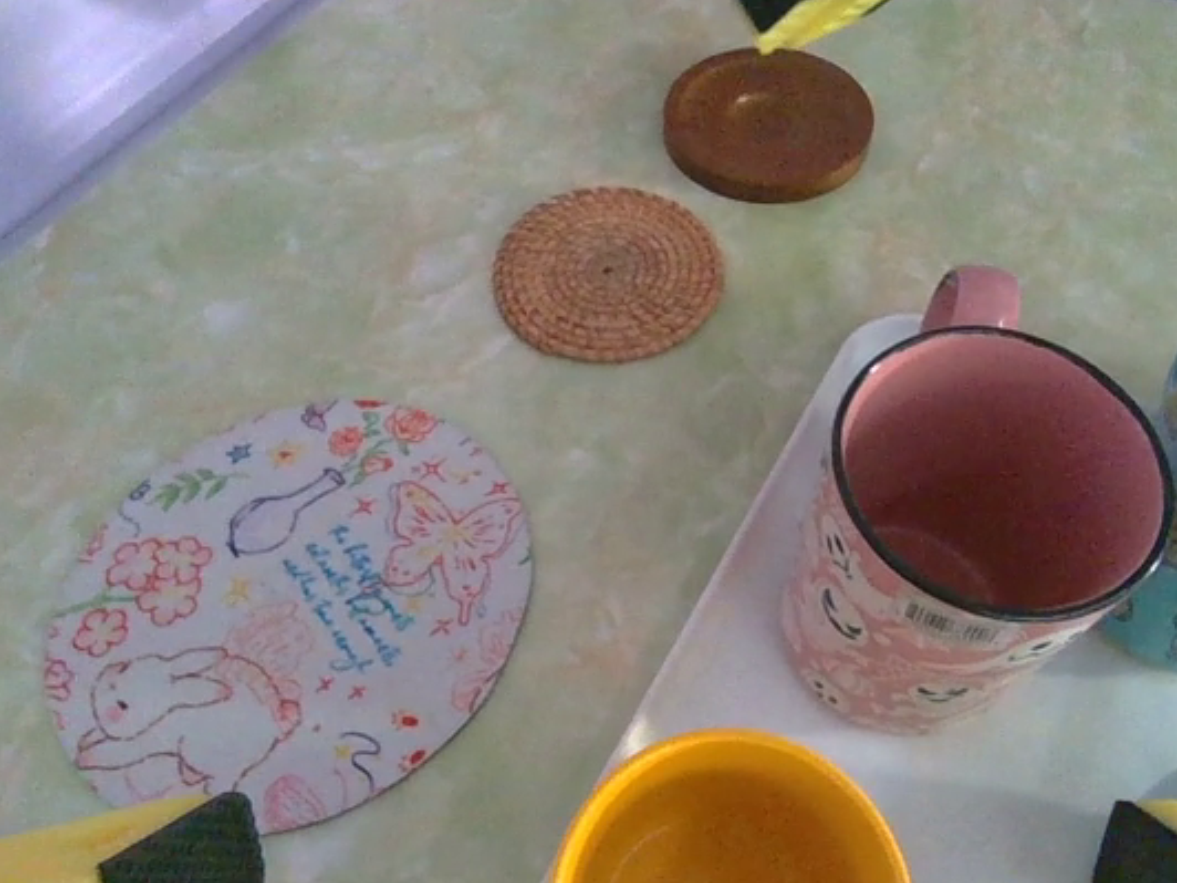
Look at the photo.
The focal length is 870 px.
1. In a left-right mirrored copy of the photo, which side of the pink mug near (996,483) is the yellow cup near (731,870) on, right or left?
right
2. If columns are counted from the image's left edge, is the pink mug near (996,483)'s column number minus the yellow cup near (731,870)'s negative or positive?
positive
